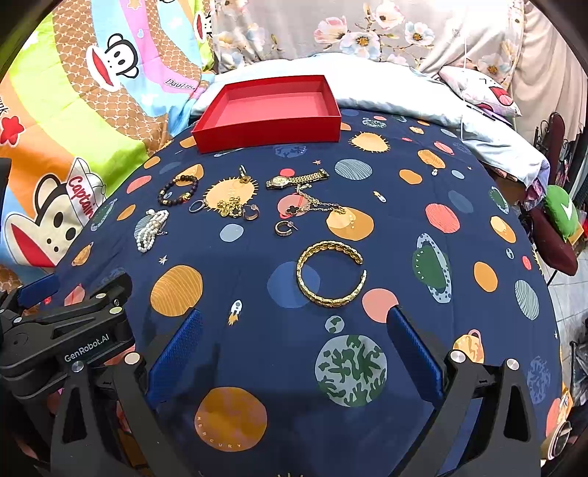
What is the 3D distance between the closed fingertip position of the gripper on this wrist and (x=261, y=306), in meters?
0.052

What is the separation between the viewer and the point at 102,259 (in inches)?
8.17

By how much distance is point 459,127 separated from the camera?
430 millimetres

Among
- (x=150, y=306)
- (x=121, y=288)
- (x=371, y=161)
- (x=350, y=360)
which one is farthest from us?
(x=371, y=161)

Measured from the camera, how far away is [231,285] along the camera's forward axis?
0.186 meters

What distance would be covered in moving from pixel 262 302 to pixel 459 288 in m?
0.178

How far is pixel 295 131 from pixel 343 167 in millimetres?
103

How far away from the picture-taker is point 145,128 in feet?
1.309

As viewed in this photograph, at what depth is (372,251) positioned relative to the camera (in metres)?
0.200

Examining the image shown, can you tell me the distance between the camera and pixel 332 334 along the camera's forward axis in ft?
0.511

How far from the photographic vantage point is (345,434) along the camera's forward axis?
4.23 inches

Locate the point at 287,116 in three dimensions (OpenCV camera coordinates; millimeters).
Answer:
(-16, -260, 400)

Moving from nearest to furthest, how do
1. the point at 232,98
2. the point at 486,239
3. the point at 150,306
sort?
the point at 150,306, the point at 486,239, the point at 232,98

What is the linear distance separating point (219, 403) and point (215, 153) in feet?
1.180

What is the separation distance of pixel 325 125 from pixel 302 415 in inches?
14.17

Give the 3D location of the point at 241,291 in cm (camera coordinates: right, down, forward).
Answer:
(-4.4, 3.7, 18.2)

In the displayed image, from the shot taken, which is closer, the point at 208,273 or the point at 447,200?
the point at 208,273

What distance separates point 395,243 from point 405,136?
0.962 feet

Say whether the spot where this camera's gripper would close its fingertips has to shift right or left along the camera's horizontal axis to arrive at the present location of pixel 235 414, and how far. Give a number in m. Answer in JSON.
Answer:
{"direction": "left", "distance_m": 0.041}

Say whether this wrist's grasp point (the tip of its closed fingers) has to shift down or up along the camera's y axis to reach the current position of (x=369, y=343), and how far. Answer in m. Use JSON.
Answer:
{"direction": "down", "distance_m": 0.033}

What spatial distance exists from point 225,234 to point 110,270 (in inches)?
5.92

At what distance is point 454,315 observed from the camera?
15.3 cm

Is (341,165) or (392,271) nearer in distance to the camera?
(392,271)

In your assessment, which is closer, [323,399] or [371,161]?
[323,399]

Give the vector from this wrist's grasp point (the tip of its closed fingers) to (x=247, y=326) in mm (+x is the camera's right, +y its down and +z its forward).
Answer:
(-37, 23, 33)

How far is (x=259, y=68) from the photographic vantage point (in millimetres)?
841

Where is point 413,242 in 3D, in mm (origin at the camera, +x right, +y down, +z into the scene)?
(117, -4, 203)
